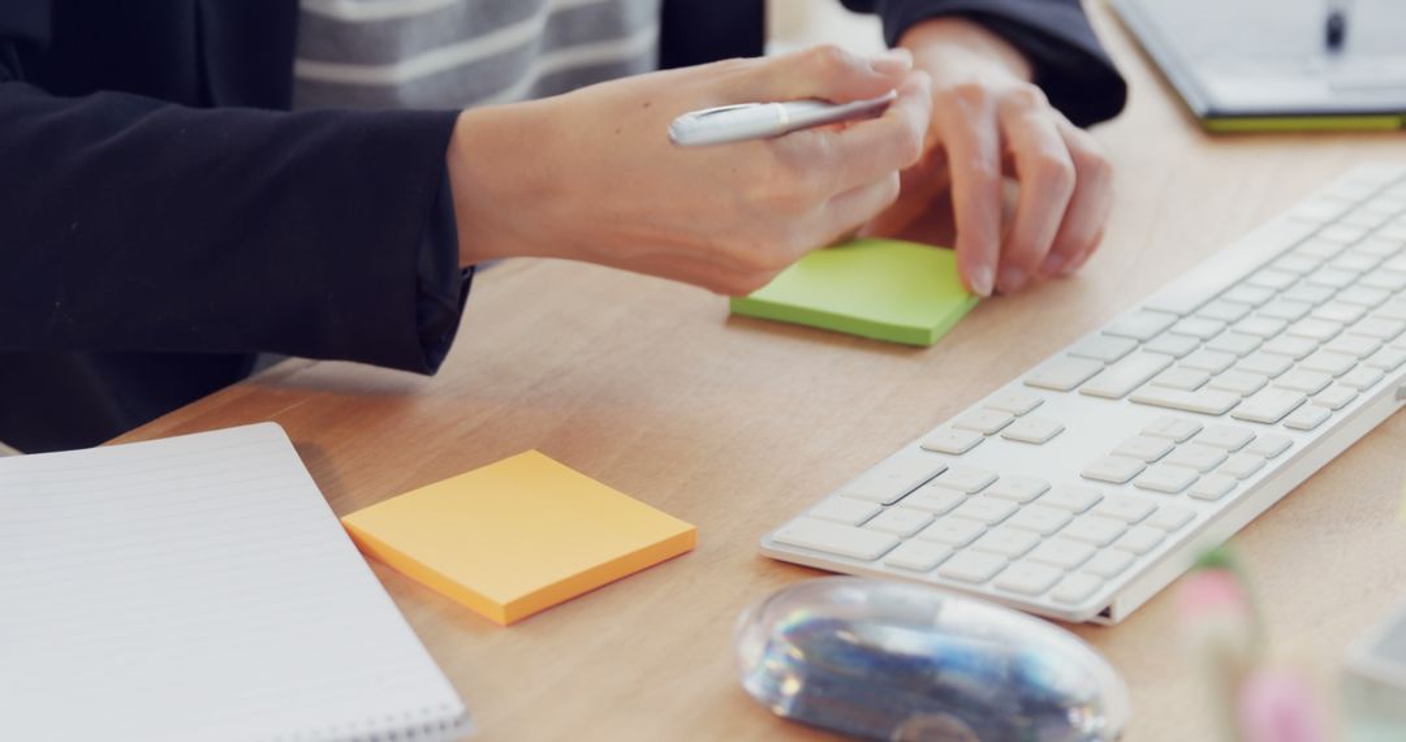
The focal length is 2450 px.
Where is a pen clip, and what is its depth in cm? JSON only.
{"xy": [724, 108], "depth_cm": 84.0}
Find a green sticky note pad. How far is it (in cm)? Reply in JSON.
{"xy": [868, 293], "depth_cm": 95.5}
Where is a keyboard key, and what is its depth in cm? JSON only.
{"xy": [836, 539], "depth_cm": 75.3}
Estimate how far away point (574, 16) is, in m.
1.254
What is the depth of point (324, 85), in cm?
112.9
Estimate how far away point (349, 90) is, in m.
1.128
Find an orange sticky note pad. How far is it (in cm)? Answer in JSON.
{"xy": [516, 535], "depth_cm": 76.9}
